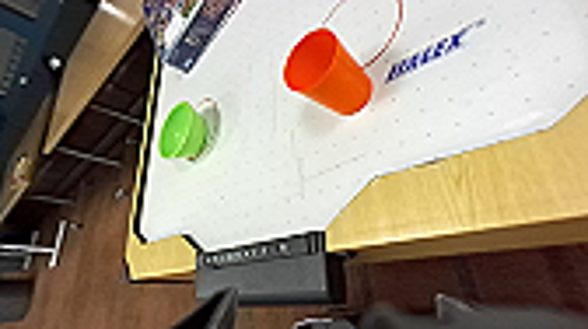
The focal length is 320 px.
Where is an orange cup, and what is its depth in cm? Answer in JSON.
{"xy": [327, 75], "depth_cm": 30.1}
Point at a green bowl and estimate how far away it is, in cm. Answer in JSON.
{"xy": [187, 138], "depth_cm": 53.3}
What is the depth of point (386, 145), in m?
0.324
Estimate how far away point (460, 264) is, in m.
0.917
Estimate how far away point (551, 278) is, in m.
0.772
